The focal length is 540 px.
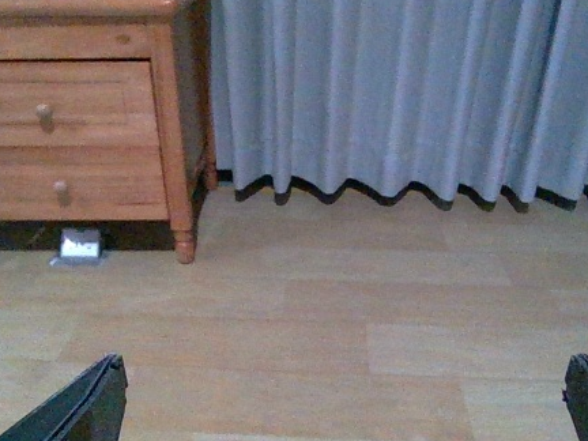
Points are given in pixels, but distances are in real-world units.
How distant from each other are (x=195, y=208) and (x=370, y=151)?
44.1cm

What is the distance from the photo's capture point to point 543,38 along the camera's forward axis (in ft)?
3.742

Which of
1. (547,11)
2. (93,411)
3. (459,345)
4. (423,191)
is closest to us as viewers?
(93,411)

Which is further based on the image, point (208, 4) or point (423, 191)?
point (423, 191)

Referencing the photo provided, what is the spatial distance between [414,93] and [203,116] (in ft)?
1.539

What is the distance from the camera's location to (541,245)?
3.913ft

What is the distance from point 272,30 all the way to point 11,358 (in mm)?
795

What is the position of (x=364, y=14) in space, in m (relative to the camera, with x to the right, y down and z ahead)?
(0.146, -0.427, 1.146)

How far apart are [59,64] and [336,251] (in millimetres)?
636

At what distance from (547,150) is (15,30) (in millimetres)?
1115

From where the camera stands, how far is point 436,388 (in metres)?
0.818

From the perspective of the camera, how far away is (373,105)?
1.242 meters

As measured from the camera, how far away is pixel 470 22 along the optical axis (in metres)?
1.131

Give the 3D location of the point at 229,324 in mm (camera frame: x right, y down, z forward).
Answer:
(-114, 185, 954)

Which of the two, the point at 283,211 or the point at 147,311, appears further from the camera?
the point at 283,211

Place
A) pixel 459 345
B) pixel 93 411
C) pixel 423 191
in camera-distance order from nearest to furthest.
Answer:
pixel 93 411, pixel 459 345, pixel 423 191

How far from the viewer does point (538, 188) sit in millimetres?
1412

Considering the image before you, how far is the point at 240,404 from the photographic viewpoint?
0.790 metres

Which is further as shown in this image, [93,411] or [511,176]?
[511,176]

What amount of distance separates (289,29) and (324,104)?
18.1 centimetres

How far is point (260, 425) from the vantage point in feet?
2.479

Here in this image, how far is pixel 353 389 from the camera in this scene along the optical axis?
81.6 cm

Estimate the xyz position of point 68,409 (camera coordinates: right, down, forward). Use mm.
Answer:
(-34, 29, 81)
